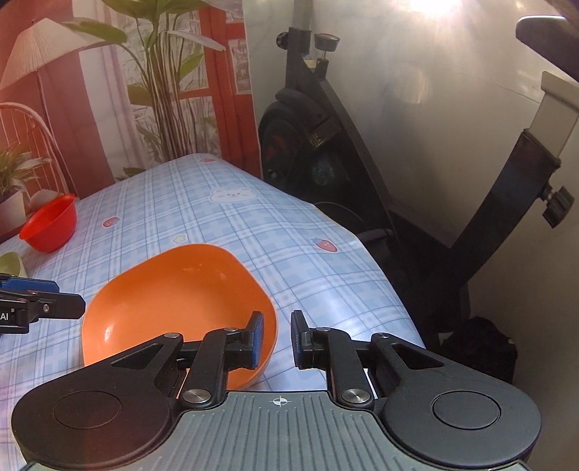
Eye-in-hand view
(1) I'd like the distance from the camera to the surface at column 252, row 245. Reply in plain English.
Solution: Its depth is about 11.2 in.
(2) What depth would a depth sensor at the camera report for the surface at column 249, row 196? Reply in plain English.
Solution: Maybe 14.7 in.
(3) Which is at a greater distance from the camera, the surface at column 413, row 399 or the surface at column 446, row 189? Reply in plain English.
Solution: The surface at column 446, row 189 is the farther one.
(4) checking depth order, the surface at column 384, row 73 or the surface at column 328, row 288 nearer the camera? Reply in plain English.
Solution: The surface at column 328, row 288 is closest.
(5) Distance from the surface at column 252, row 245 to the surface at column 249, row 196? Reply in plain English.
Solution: Roughly 4.5 in in a straight line.
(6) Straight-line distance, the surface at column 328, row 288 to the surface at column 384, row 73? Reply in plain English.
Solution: approx 29.9 in
